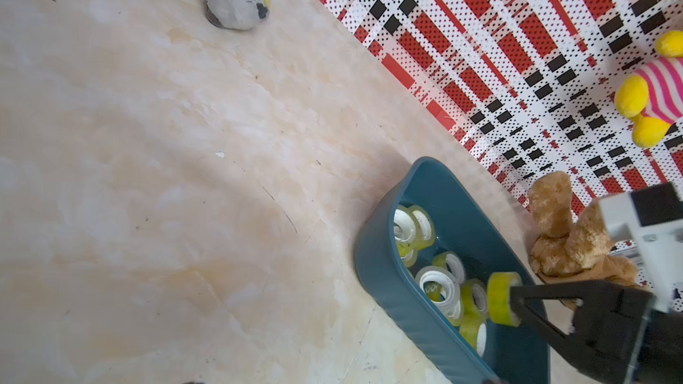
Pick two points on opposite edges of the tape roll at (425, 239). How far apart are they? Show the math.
Actual size ~ 4.8 cm
Edge pixels: (418, 206), (426, 247)
Apparent size = sqrt((426 - 418)**2 + (247 - 206)**2) = 42 px
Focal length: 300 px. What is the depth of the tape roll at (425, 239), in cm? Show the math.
Distance from the camera = focal length * actual size / apparent size = 300 * 4.8 / 42 = 34.3 cm
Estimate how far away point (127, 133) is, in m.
0.203
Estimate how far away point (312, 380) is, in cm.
22.2
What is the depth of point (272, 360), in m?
0.209
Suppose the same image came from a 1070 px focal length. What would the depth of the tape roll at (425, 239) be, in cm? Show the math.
Distance from the camera = focal length * actual size / apparent size = 1070 * 4.8 / 42 = 122.3 cm
